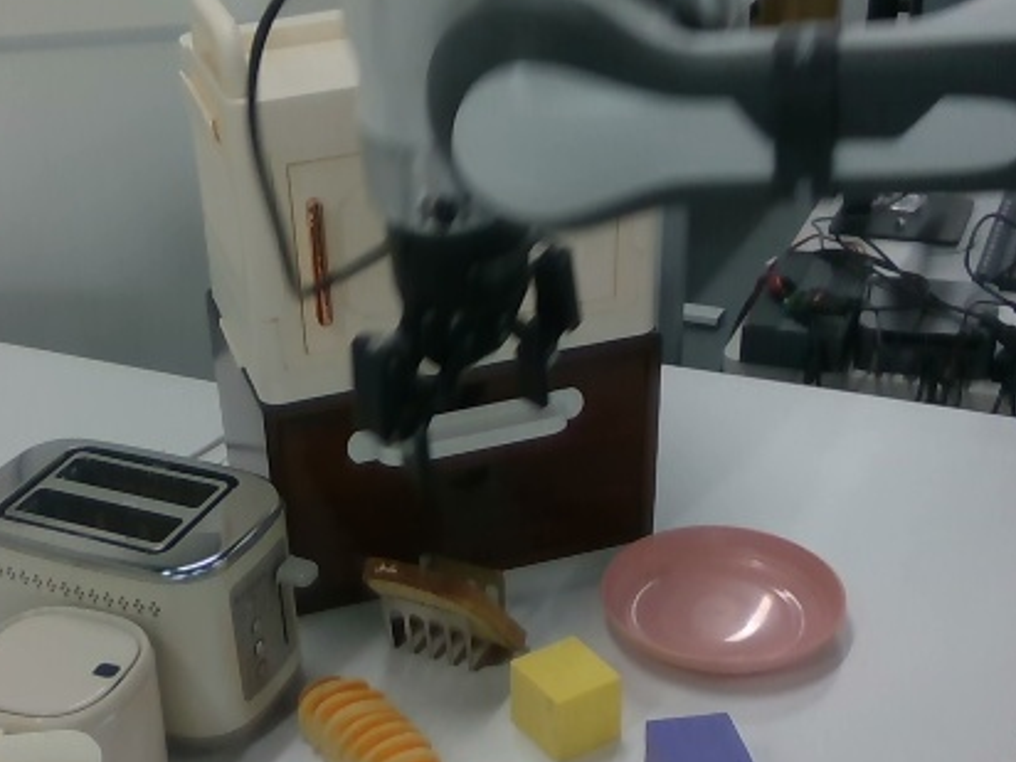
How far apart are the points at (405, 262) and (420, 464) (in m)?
0.129
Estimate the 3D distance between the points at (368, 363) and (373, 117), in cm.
13.6
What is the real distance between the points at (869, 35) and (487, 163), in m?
0.147
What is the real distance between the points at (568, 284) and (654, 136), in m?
0.278
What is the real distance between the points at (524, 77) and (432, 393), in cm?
26.6
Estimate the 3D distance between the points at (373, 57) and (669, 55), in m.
0.176
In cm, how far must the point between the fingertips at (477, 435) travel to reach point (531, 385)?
4.6
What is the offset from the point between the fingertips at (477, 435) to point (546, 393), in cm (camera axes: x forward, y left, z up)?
0.4, -4.1, 2.5
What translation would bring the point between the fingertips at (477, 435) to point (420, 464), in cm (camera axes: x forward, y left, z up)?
-3.1, 3.6, -1.8
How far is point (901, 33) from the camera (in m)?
0.543
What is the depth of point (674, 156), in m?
0.580
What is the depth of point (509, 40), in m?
0.577
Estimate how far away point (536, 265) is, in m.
0.840
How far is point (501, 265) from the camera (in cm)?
77.2
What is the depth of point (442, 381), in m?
0.817
